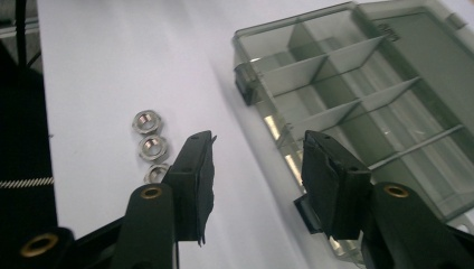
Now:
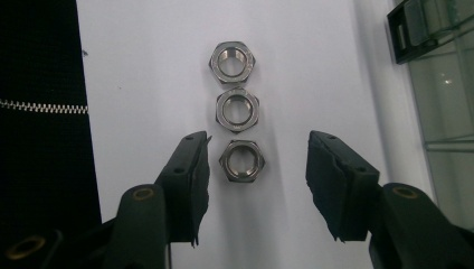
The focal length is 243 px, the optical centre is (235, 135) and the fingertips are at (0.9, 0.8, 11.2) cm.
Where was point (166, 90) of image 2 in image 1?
[106, 147]
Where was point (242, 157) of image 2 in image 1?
[158, 176]
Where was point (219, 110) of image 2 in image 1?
[141, 149]
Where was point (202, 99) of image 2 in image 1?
[131, 147]
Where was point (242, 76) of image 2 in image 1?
[153, 127]
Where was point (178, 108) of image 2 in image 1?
[115, 156]
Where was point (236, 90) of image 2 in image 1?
[150, 136]
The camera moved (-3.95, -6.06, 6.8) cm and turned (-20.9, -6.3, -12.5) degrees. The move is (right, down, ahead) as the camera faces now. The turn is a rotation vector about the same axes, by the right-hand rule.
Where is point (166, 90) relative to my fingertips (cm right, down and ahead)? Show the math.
In image 1: (106, 147)
Lens distortion: small
Corrected for the turn = (106, 147) rotated by (20.9, 6.3, 12.5) degrees = (141, 31)
Shift in y = 31 - 90 = -59 px
Pixels from centre = 31 - 135 = -104 px
Depth = (focal length × move down - pixels from centre × move ahead) / shift = (243 × (-6.06) - (-104) × 6.8) / (-59) = (-1472.58 - (-707.2)) / (-59) = -765.38 / (-59) = 13.0 cm
Right of the camera = (x - centre x) × depth / focal length = (166 - 235) × 13.0 / 243 = -3.7 cm
Down from the camera = (y - centre y) × depth / focal length = (90 - 135) × 13.0 / 243 = -2.4 cm
From the fingertips = (right, down, depth) - fingertips = (-3.7, -2.4, 13.0) - (0.9, 0.8, 11.2) = (-4.6, -3.2, 1.8) cm
Is that point where the fingertips would close? no
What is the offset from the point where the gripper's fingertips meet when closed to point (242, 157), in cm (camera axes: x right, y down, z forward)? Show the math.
In image 1: (158, 176)
Lens distortion: small
Corrected for the turn = (158, 176) rotated by (20.9, 6.3, 12.5) degrees = (188, 72)
Shift in y = 72 - 157 = -85 px
Pixels from centre = 72 - 135 = -63 px
Depth = (focal length × move down - pixels from centre × move ahead) / shift = (243 × (-6.06) - (-63) × 6.8) / (-85) = (-1472.58 - (-428.4)) / (-85) = -1044.18 / (-85) = 12.3 cm
Right of the camera = (x - centre x) × depth / focal length = (242 - 235) × 12.3 / 243 = 0.4 cm
Down from the camera = (y - centre y) × depth / focal length = (157 - 135) × 12.3 / 243 = 1.1 cm
From the fingertips = (right, down, depth) - fingertips = (0.4, 1.1, 12.3) - (0.9, 0.8, 11.2) = (-0.5, 0.3, 1.1) cm
Is that point where the fingertips would close? maybe
